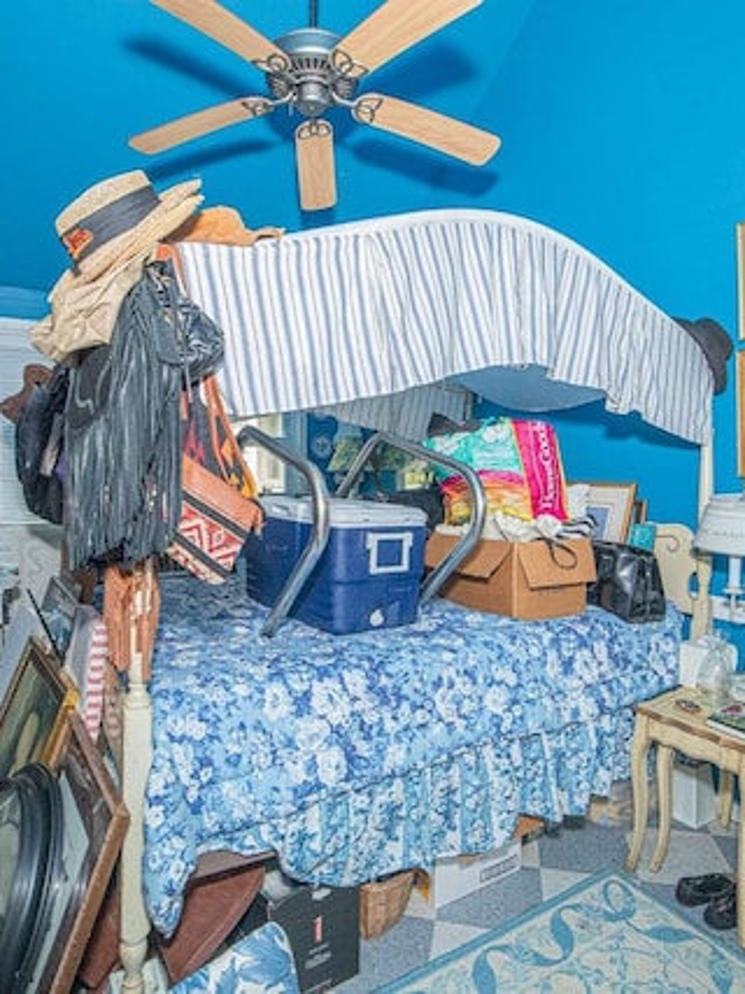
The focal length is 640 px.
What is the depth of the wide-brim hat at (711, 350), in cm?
260.2
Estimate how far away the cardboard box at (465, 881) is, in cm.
214.9
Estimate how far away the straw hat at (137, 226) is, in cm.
136.1
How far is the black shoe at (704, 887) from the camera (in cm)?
213.1
